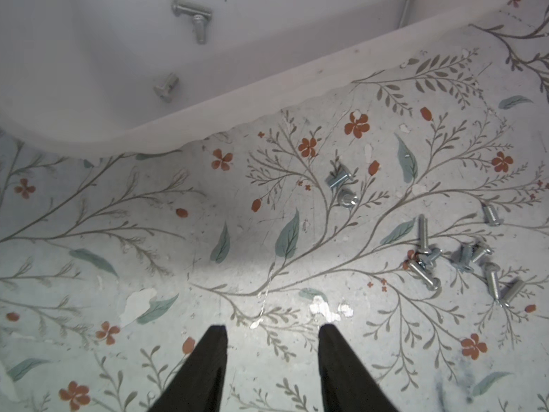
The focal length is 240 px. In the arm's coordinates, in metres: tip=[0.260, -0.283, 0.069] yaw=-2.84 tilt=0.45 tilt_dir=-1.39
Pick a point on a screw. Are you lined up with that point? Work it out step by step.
Screw: at (431, 282)
Where the gripper would land: (273, 281)
Offset right in the image ≈ 0.105 m
Offset up in the image ≈ 0.000 m
Image right, in the arm's axes = (cos(yaw), sin(yaw)) = (cos(-2.84), sin(-2.84)) = (-0.955, -0.297)
Image up, in the arm's axes = (-sin(yaw), cos(yaw)) = (0.297, -0.955)
Move = offset right × image right + offset up × image up = 0.105 × (-0.955, -0.297) + 0.000 × (0.297, -0.955) = (-0.100, -0.031) m
Target = tip + move = (0.260, -0.283) + (-0.100, -0.031) = (0.160, -0.314) m
Distance to move = √((-0.100)² + (-0.031)²) = 0.105 m
Lined up (within 0.02 m)? 0.105 ≥ 0.02, so no
